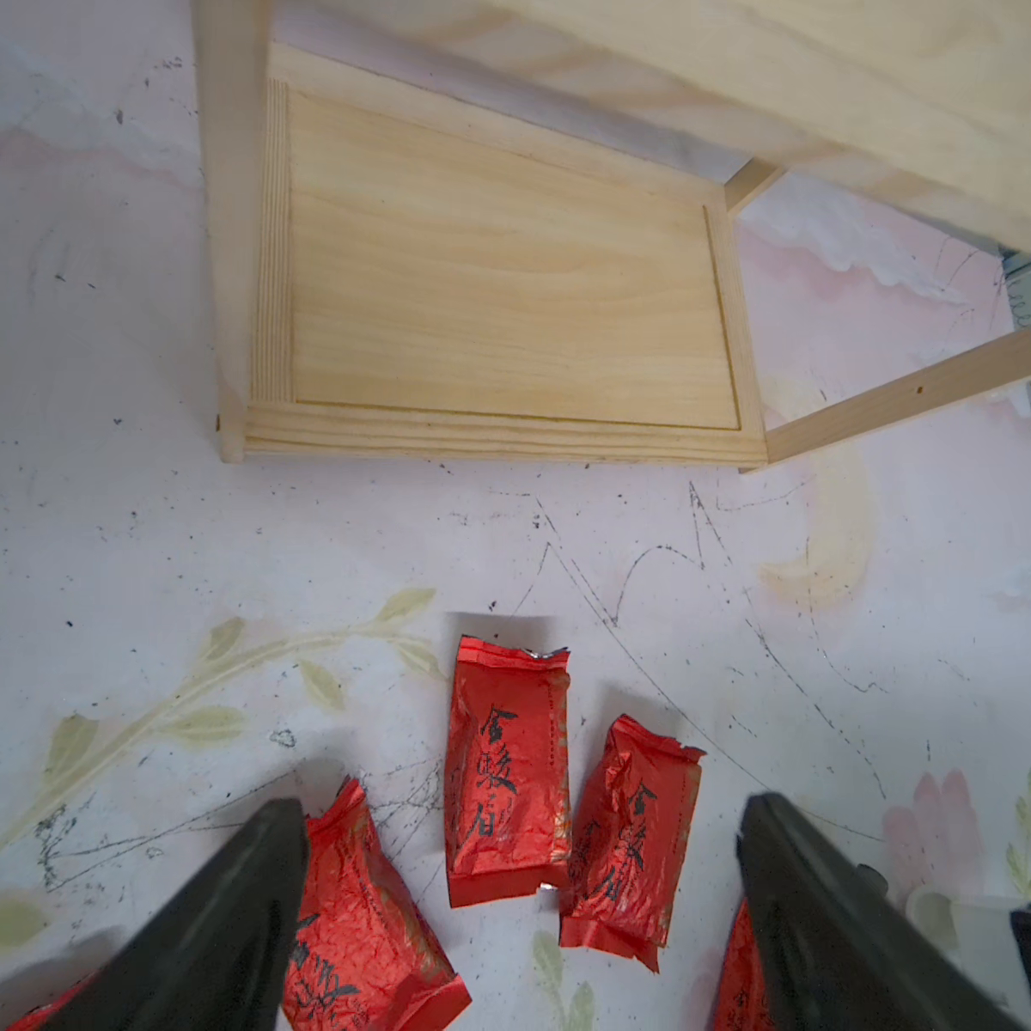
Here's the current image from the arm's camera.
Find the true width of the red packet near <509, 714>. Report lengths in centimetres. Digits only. 5.3
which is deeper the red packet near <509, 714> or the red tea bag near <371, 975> red packet
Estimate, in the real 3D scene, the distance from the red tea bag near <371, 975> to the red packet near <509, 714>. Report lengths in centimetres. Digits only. 9.8
